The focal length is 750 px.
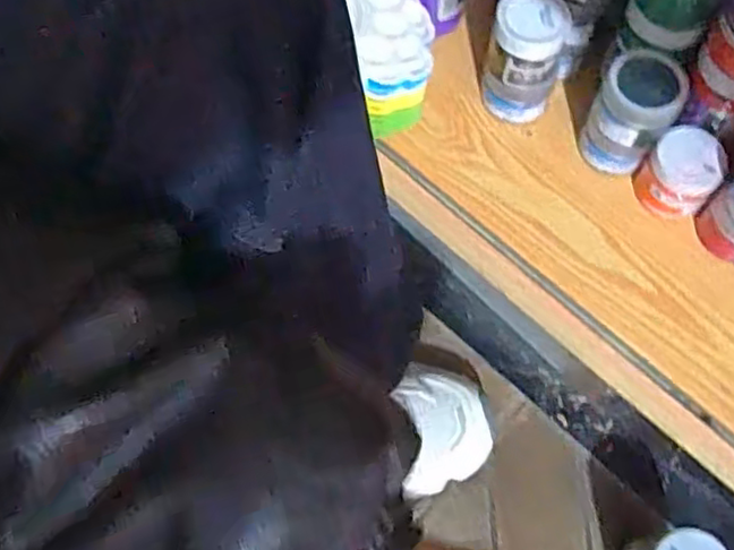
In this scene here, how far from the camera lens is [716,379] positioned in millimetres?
560

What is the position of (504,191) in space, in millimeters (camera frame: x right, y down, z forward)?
(116, -70, 617)

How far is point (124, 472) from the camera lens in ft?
0.82

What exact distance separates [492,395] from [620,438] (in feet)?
0.39

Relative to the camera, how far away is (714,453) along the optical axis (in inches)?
21.85

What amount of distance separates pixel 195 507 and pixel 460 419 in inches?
15.29

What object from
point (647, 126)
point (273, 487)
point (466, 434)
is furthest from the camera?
point (466, 434)

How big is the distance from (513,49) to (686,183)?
0.558 feet

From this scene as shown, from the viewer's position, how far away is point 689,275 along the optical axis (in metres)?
0.58

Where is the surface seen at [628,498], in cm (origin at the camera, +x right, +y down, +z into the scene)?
(22.5, 19.1, 63.3)

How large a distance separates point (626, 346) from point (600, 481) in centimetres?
13.6

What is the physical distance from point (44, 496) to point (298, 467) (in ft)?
0.27

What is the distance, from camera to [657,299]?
0.58 m

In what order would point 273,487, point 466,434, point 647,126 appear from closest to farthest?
1. point 273,487
2. point 647,126
3. point 466,434

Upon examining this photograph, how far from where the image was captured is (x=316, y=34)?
0.34m

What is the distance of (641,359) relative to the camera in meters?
0.57

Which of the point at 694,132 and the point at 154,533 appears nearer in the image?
the point at 154,533

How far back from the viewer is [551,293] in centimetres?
60.1

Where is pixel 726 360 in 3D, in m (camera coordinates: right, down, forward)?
(0.279, 0.066, 0.562)

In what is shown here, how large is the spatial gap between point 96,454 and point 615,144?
45.5 cm

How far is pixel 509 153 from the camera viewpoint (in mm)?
625
